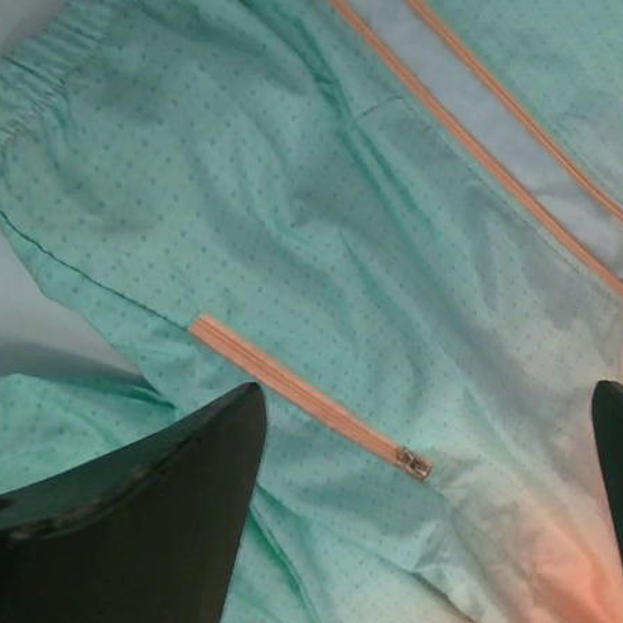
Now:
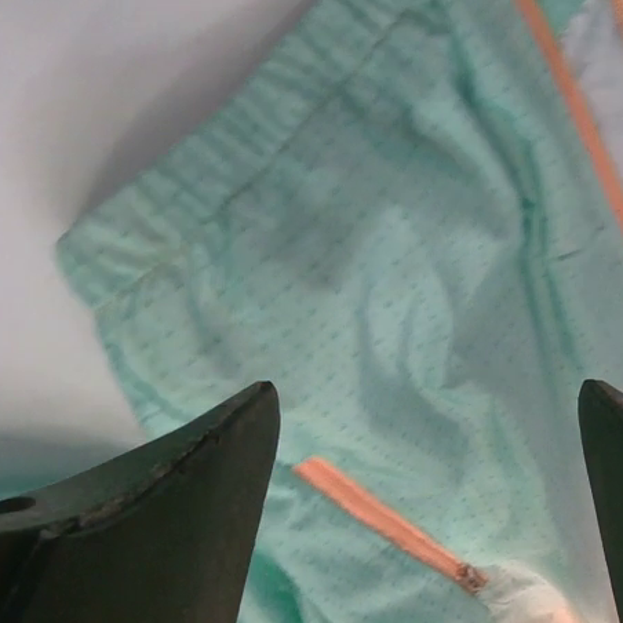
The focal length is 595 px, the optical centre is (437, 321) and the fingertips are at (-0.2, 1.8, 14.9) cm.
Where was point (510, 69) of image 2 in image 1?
out of view
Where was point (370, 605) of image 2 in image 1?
[307, 477]
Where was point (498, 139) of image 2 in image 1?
[276, 26]
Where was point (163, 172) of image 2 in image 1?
[8, 61]
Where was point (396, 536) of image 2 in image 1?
[317, 413]
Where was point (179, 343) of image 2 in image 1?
[46, 186]
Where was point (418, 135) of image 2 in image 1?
[208, 27]
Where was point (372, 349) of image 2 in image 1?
[213, 183]
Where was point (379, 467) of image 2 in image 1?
[263, 314]
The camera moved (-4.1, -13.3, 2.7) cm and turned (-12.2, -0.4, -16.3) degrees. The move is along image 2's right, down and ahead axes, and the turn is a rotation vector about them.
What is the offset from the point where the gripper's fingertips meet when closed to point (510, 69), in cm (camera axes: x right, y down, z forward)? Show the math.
Match in image 1: out of view, so can't triangulate
Estimated depth ≈ 19.3 cm
Right of the camera = (x - centre x) * depth / focal length = (510 - 437) * 19.3 / 595 = 2.4 cm
Down from the camera = (y - centre y) * depth / focal length = (69 - 321) * 19.3 / 595 = -8.2 cm
From the fingertips = (right, down, depth) - fingertips = (2.4, -8.2, 19.3) - (-0.2, 1.8, 14.9) = (2.6, -10.0, 4.4) cm
Between the fingers? no
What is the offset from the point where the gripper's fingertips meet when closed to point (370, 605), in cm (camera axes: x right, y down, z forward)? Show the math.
Match in image 1: (307, 477)
Lens distortion: small
With the camera's turn undone = (307, 477) rotated by (12.2, 0.4, 16.3) degrees = (295, 308)
Shift in y = 308 - 605 = -297 px
Pixels from centre = 308 - 321 = -13 px
Depth = (focal length * move down - pixels from centre * move ahead) / shift = (595 * (-13.3) - (-13) * 2.7) / (-297) = (-7913.5 - (-35.1)) / (-297) = -7878.4 / (-297) = 26.5 cm
Right of the camera ≈ -3.0 cm
Down from the camera ≈ 12.8 cm
From the fingertips = (right, down, depth) - fingertips = (-3.0, 12.8, 26.5) - (-0.2, 1.8, 14.9) = (-2.8, 11.0, 11.6) cm
Between the fingers? no
